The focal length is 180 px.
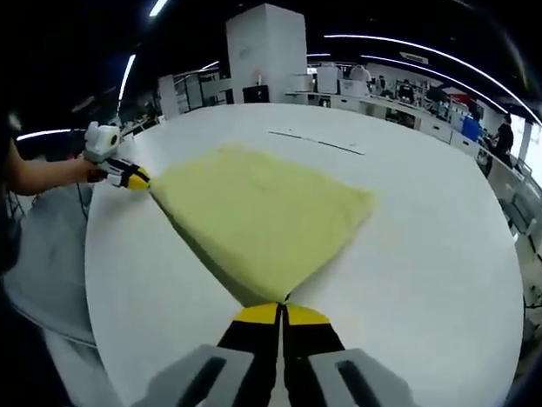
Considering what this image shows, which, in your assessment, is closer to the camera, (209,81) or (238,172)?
(238,172)

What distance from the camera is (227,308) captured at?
0.137 m

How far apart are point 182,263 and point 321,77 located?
257.9 centimetres

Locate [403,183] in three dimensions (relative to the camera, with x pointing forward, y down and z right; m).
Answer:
(0.273, -0.041, 0.241)

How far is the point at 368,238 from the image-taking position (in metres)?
0.185

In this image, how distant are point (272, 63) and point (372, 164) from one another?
2740 millimetres

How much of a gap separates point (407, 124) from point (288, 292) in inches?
199.39

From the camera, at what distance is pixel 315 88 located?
7.026 feet

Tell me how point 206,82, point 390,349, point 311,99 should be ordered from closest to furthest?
point 390,349
point 311,99
point 206,82

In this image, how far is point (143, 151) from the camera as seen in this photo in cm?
61.7

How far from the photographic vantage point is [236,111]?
3.328ft

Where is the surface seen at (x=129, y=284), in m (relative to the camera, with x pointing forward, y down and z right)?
(0.152, 0.090, -0.168)

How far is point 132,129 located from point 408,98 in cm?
787.2

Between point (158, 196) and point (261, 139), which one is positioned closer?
point (158, 196)

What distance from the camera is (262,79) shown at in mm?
2371

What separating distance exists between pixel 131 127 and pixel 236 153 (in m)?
5.662

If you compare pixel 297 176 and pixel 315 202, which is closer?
pixel 315 202

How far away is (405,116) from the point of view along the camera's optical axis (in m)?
3.314

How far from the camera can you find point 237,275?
0.162 meters

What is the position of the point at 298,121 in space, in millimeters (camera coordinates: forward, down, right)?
(643, -313, 102)

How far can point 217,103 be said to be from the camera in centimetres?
537.1

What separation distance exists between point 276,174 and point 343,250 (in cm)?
17.2

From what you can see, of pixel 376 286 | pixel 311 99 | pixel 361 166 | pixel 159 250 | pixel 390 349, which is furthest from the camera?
pixel 311 99
